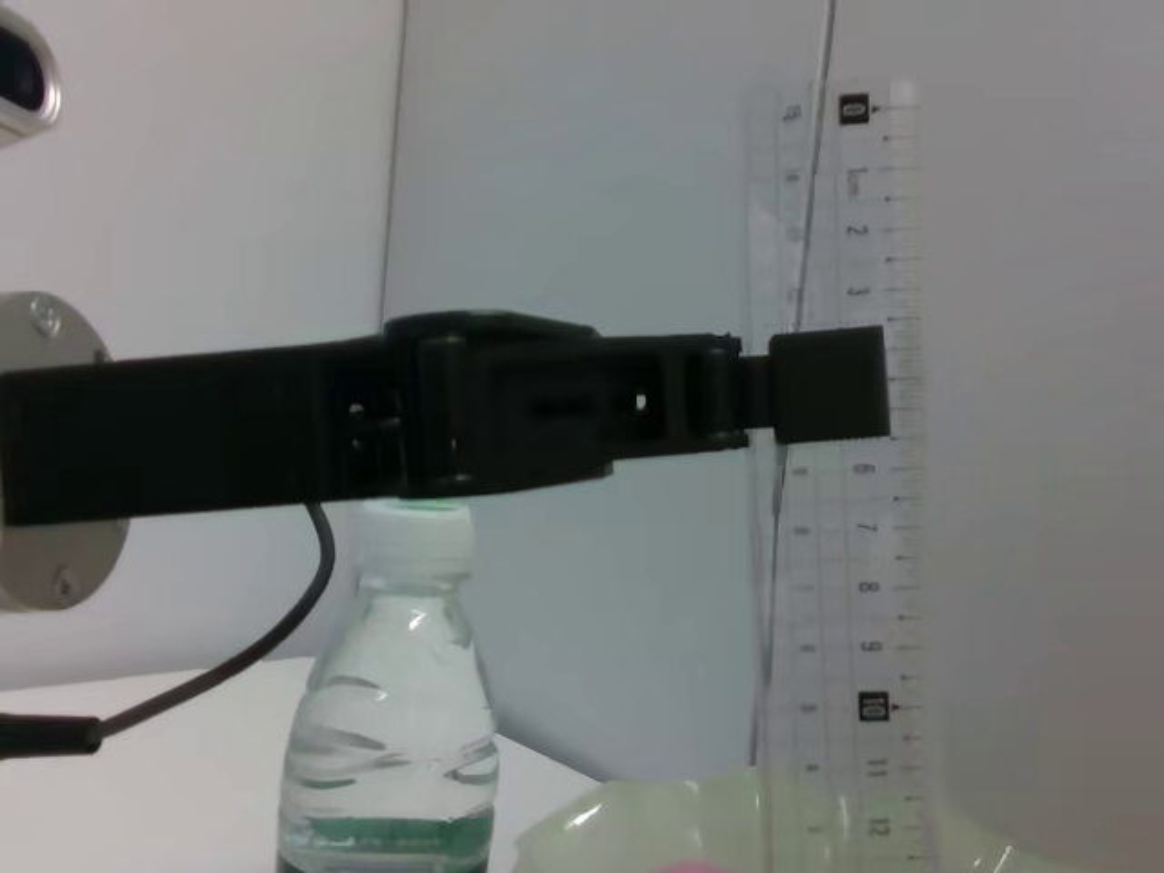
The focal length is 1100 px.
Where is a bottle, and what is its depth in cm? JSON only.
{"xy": [390, 768], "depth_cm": 29.2}
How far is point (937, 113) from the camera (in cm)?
47.1
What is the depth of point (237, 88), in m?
0.74
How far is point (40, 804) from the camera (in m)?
0.51
